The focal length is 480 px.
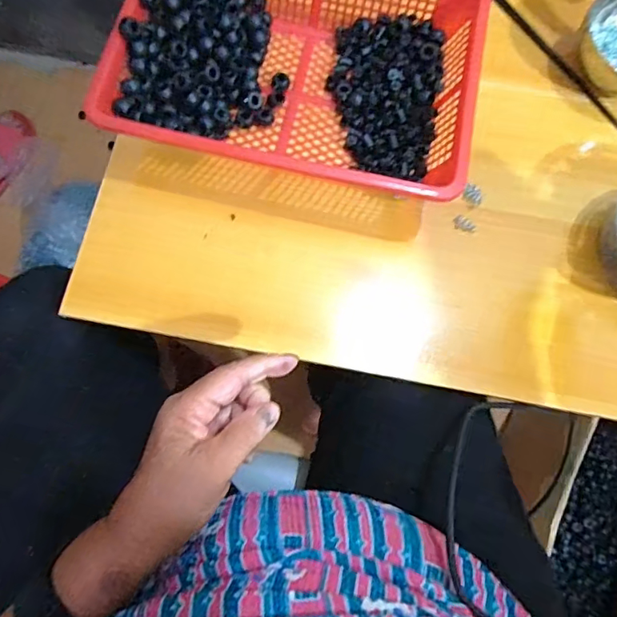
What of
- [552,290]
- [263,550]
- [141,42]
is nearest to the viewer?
[263,550]

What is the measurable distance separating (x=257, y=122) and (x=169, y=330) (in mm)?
207

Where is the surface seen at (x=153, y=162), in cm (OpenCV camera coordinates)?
(-14.1, -13.4, 42.2)

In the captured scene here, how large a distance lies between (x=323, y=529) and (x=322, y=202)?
0.257 m

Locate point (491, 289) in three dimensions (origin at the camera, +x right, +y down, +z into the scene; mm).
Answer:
(162, -19, 435)

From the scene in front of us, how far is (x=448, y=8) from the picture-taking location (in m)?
0.419

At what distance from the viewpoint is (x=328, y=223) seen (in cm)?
42.6

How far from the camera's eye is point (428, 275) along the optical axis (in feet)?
1.433

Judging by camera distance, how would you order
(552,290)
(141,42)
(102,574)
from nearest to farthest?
(102,574), (141,42), (552,290)

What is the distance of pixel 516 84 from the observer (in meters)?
0.465

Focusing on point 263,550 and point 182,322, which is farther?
point 182,322

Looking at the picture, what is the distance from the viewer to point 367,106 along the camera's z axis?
0.431 meters

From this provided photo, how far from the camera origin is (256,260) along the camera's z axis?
41.5 cm

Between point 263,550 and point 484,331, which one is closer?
point 263,550

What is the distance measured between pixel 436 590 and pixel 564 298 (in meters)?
0.258

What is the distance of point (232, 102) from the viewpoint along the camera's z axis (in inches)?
17.00

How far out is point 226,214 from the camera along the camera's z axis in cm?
42.1

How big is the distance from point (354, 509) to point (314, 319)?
15.0 cm

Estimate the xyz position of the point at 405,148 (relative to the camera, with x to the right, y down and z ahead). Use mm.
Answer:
(85, -141, 414)

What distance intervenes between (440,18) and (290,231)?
0.244 metres

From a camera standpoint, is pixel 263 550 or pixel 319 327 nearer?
pixel 263 550

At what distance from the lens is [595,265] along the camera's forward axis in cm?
43.5

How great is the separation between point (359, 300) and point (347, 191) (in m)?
0.099
